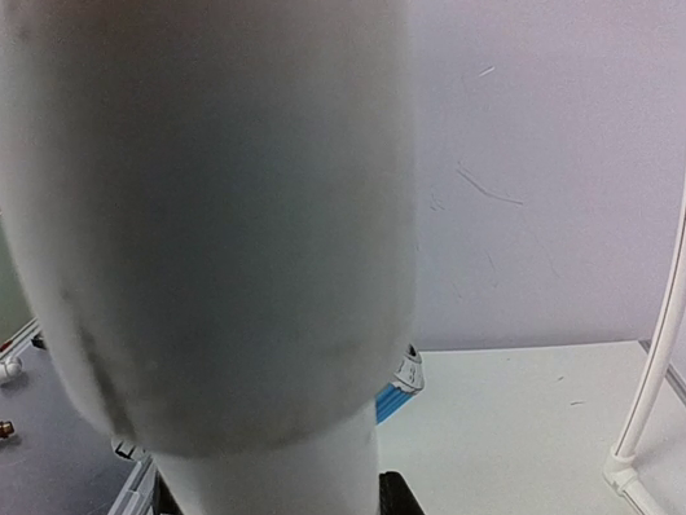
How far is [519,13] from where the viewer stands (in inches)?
21.88

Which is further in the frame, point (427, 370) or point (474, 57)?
point (427, 370)

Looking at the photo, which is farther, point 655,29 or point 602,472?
point 655,29

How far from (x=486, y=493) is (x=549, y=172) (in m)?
0.474

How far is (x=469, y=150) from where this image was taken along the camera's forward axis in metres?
0.643

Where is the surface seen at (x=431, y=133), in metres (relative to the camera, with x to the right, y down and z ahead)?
(0.133, -0.183, 0.638)

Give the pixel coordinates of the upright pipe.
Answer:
(236, 214)

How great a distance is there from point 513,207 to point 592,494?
43.4 cm

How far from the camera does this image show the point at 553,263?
69.8cm

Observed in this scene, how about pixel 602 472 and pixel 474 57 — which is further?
pixel 474 57

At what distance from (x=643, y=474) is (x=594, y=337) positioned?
344 mm

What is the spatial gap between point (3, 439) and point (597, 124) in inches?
41.37

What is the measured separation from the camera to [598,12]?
0.536m

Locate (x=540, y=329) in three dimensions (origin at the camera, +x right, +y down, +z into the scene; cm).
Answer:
(35.6, 12.7, 74.5)

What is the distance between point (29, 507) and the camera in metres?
0.406

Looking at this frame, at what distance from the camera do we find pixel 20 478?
448mm

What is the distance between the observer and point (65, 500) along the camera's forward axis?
1.409ft

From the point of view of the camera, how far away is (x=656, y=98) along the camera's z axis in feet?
1.885
